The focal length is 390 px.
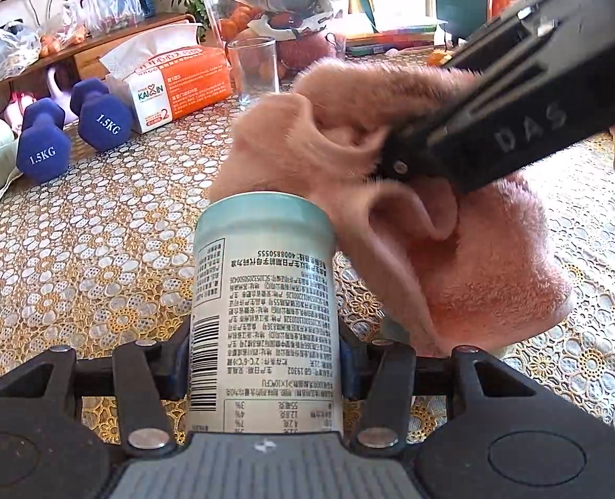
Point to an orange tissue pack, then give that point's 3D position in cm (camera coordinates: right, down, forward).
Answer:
[173,86], at (-14.9, -18.5, 39.7)

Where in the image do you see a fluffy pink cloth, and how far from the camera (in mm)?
(435, 217), 130 mm

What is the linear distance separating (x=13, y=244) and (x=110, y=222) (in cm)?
10.0

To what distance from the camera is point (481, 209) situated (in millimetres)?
124

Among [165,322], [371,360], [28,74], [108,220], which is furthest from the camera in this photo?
[28,74]

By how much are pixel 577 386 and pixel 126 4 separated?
1818 mm

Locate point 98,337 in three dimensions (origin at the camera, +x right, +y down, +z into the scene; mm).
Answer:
(-120, 53, 201)

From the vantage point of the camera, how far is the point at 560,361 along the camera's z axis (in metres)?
0.169

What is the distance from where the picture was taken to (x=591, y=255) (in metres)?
0.221

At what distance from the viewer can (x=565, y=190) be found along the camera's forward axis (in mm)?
276

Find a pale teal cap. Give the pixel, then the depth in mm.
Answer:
[265, 211], 117 mm

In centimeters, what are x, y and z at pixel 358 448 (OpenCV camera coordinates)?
(0.9, 3.4, 6.0)

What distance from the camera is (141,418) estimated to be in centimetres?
6.3

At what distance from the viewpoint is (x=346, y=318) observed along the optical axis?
20.5cm

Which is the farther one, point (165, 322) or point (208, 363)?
point (165, 322)

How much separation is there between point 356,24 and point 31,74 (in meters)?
1.401

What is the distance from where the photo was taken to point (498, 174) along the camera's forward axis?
0.091 metres

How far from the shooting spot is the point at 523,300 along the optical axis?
12.3 centimetres

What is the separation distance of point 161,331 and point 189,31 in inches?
14.74

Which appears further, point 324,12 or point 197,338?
point 324,12
